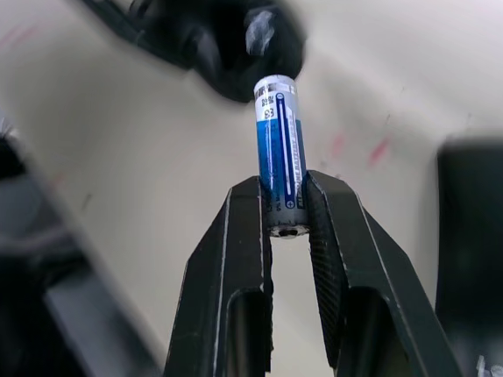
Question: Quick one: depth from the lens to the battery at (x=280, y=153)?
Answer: Estimated at 9.9 cm.

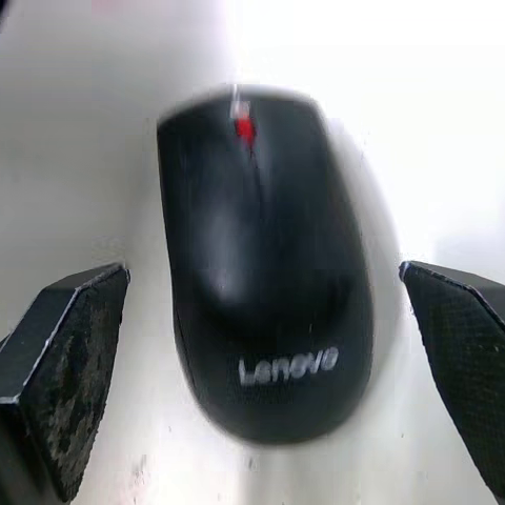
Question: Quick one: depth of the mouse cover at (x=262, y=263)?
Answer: Estimated at 10.6 cm.

